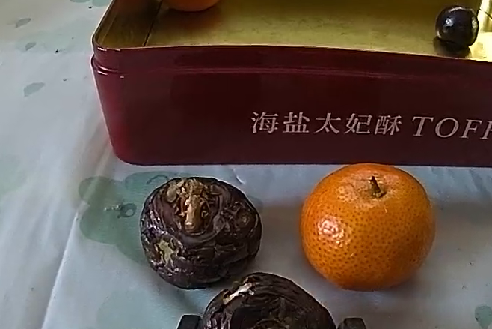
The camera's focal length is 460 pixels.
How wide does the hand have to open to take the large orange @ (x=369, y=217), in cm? Something like 4.1 centimeters.
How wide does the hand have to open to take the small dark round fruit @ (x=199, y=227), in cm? Something like 3.8 centimeters.
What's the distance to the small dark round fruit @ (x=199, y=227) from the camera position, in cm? Around 13.3 centimeters.
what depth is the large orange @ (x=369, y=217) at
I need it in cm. Maybe 12.7 centimeters.
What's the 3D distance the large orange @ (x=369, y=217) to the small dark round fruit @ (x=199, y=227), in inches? ~1.9 inches
